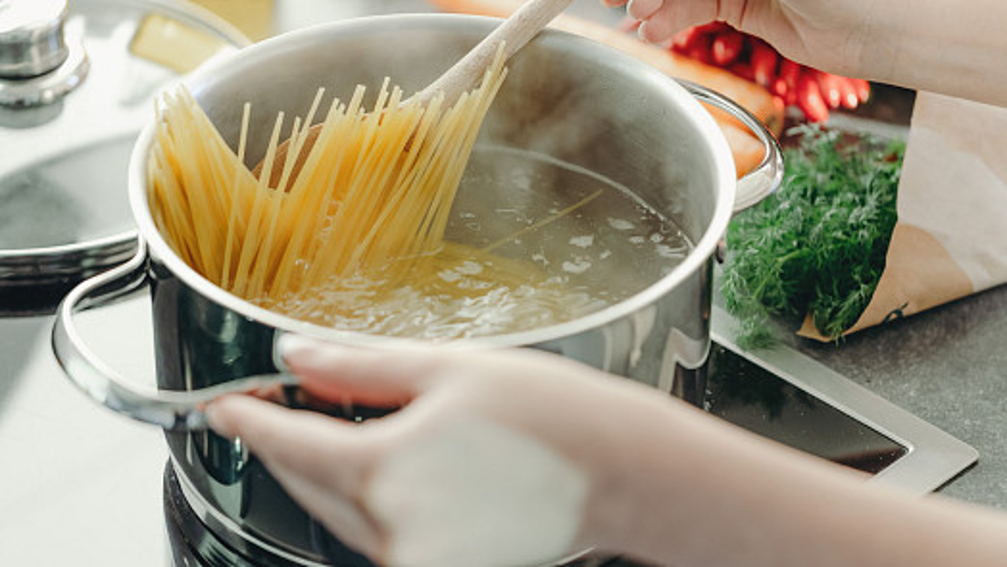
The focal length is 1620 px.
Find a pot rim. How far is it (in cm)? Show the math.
Position in the image: (510, 337)
Edge pixels: (129, 193), (735, 193)
Span in the image = 735 - 129 = 606 px
True span ≈ 21.9 cm
Depth = focal length × true span / span in the image = 1620 × 21.9 / 606 = 58.5 cm
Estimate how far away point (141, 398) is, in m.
0.552
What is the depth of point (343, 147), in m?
0.688
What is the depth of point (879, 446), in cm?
71.4
